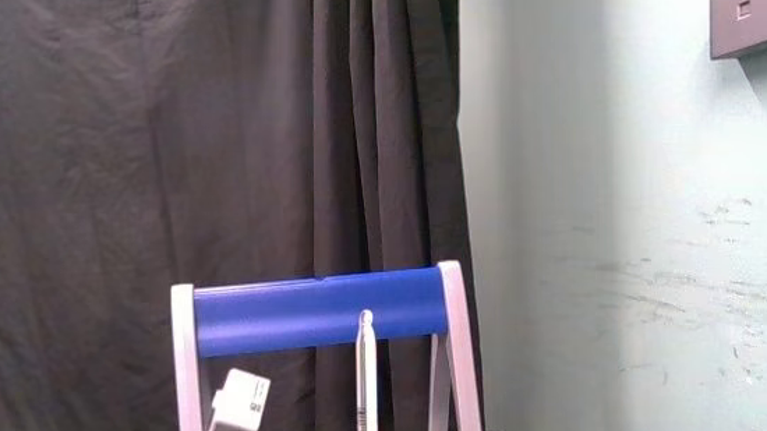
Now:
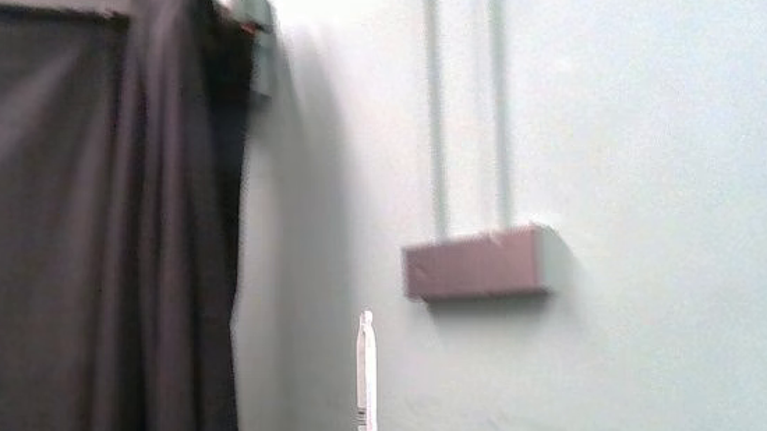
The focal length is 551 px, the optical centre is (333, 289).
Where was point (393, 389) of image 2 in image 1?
[676, 196]
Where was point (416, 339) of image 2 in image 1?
[718, 121]
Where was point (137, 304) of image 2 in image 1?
[349, 129]
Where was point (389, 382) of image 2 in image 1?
[669, 189]
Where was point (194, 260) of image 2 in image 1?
[411, 60]
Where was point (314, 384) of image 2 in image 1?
[554, 210]
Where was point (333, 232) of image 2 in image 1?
[583, 8]
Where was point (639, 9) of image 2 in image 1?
out of view
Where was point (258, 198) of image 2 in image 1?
[474, 1]
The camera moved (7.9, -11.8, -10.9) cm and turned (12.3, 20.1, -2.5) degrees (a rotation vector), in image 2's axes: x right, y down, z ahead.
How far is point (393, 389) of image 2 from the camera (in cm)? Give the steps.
In image 1: (676, 196)
Lens distortion: small
Corrected for the turn = (676, 196) rotated by (-12.3, -20.1, 2.5) degrees = (447, 330)
Shift in y = 330 − 389 = -59 px
Pixels from centre = 330 − 289 = 41 px
Depth = (focal length × move down − pixels from centre × move ahead) ÷ shift = (551 × (-11.8) − 41 × (-10.9)) ÷ (-59) = (-6501.8 − (-446.9)) ÷ (-59) = -6054.9 ÷ (-59) = 102.6 cm
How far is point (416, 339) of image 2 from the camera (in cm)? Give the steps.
In image 1: (718, 121)
Lens distortion: small
Corrected for the turn = (718, 121) rotated by (-12.3, -20.1, 2.5) degrees = (474, 270)
Shift in y = 270 − 339 = -69 px
Pixels from centre = 270 − 289 = -19 px
Depth = (focal length × move down − pixels from centre × move ahead) ÷ shift = (551 × (-11.8) − (-19) × (-10.9)) ÷ (-69) = (-6501.8 − 207.1) ÷ (-69) = -6708.9 ÷ (-69) = 97.2 cm
